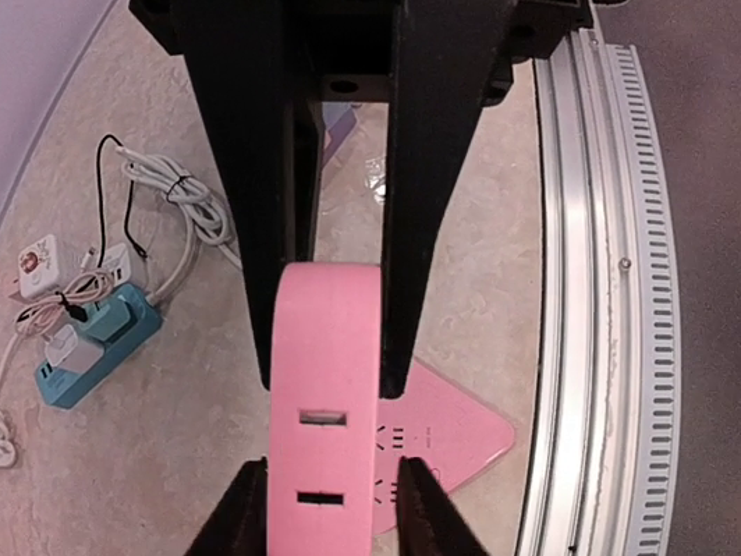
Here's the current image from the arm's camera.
### A sideways reach starts at the teal power strip and ends at the pink block at x=326, y=339. Which image direction is that, right or left?
right

### Is pulling the teal power strip to the left in the photo a way to move it away from the pink block at x=326, y=339?
yes

### If a depth image from this camera shows near things brighter, would the pink block at x=326, y=339 appear brighter than the teal power strip?
yes

### A time-of-flight sensor at the camera times light round trips. Which gives the longer round trip: the pink block at x=326, y=339 or the teal power strip?
the teal power strip

